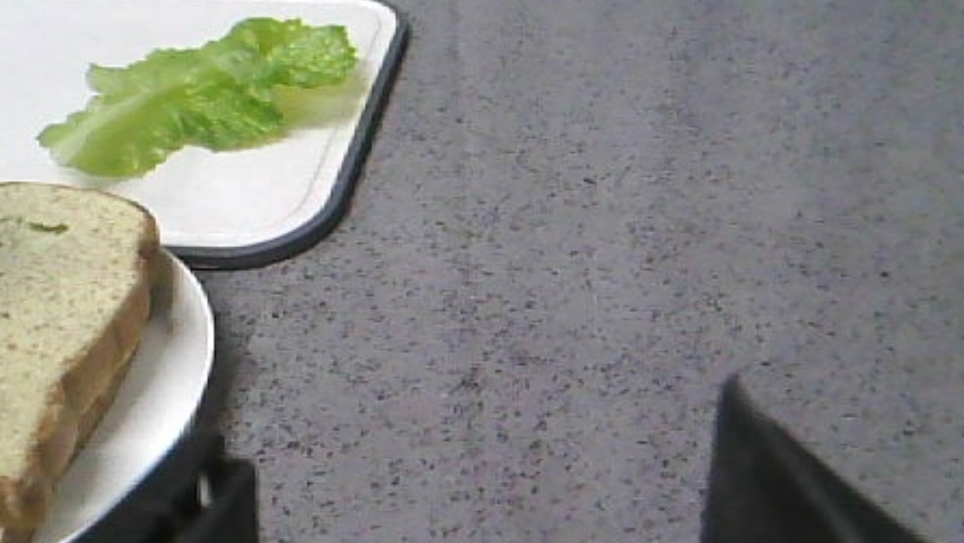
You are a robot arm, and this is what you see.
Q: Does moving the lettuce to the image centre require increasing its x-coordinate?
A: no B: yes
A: B
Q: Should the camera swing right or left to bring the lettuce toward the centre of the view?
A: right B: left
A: B
